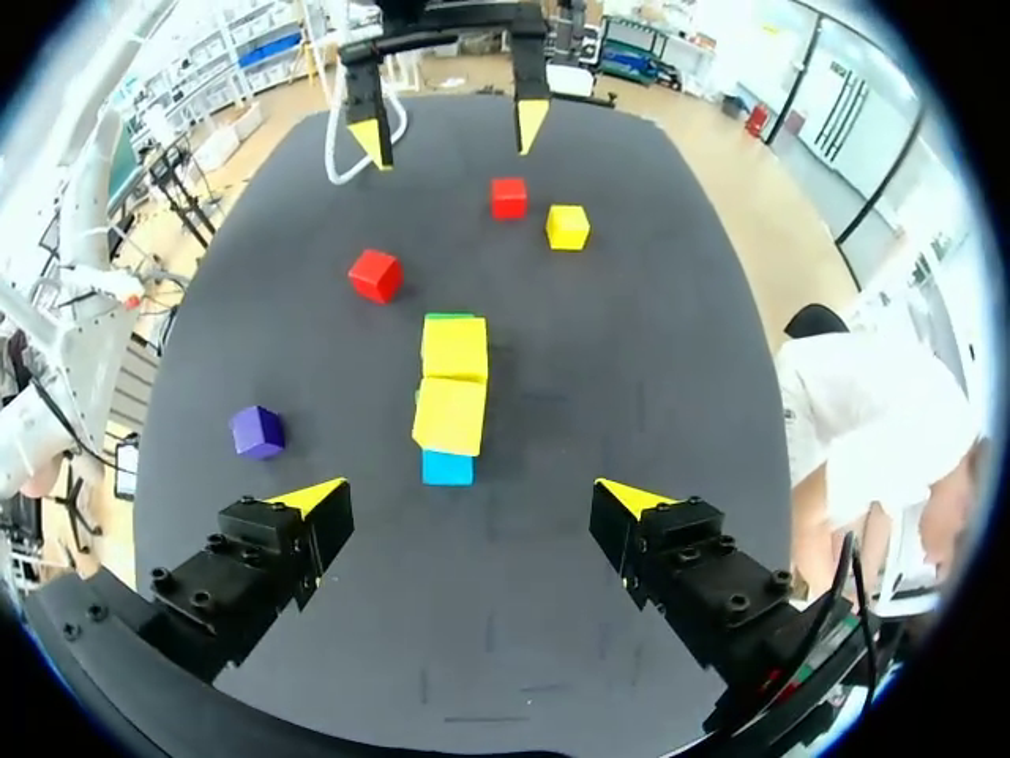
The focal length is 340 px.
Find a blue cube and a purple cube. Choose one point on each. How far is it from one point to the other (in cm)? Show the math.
Blue cube: pixel (444, 469), depth: about 19.4 cm
Purple cube: pixel (258, 430), depth: about 19.6 cm
Gap in the image plane: about 13.8 cm
Depth gap = 19.6 - 19.4 = 0.2 cm
Distance = sqrt(gap in the image plane^2 + depth gap^2) = sqrt(13.8^2 + 0.2^2) = 13.8 cm
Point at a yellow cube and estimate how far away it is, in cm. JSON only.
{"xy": [565, 220], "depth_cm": 27.3}
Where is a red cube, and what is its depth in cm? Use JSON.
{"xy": [507, 190], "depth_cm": 28.9}
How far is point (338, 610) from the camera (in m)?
0.18
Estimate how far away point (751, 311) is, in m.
0.28
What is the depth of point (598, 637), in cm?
17.1
